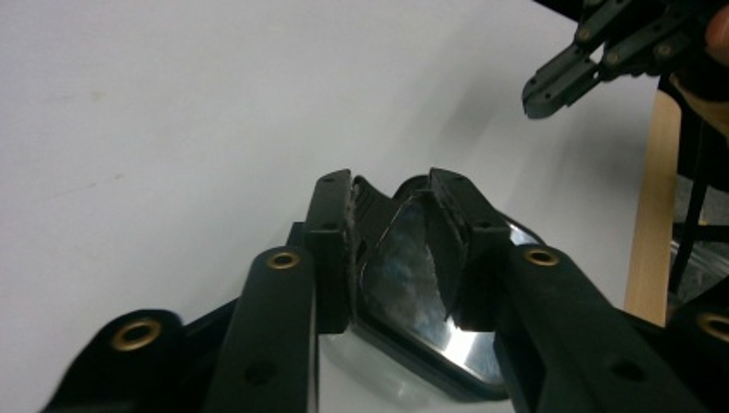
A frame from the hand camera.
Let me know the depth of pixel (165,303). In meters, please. 0.194 m
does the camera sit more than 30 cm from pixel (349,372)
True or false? False
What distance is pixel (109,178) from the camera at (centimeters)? 22.3 cm
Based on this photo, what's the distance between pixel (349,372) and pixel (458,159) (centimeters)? 17.9 cm
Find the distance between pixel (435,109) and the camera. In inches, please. 12.7 in
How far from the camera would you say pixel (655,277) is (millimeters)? 278 mm
